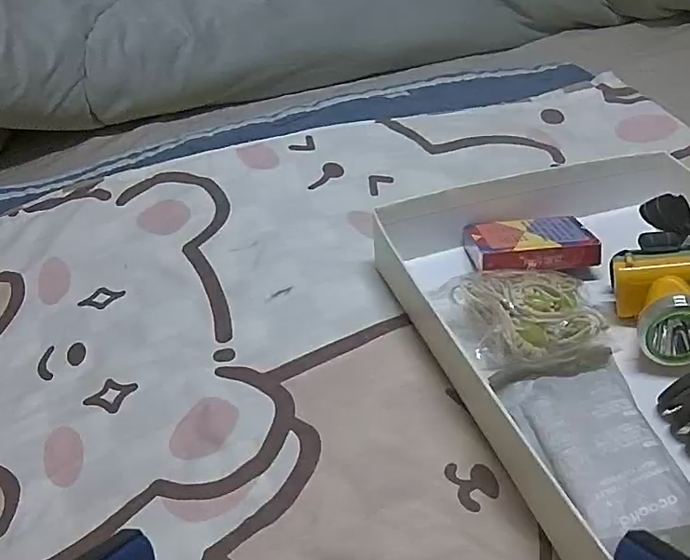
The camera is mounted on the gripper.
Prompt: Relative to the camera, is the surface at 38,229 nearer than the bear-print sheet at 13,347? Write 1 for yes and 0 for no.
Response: 0

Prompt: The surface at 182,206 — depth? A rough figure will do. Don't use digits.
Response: fifty-eight centimetres

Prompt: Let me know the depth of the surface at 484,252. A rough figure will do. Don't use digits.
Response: forty-eight centimetres

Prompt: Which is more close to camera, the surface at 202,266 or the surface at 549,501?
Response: the surface at 549,501

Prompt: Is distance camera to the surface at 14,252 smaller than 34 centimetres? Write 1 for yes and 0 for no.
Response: 0

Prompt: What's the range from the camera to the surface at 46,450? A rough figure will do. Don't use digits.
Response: forty-one centimetres

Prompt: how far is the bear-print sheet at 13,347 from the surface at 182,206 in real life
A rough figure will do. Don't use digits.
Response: eighteen centimetres

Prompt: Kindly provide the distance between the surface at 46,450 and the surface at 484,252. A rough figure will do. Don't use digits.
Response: thirty-two centimetres

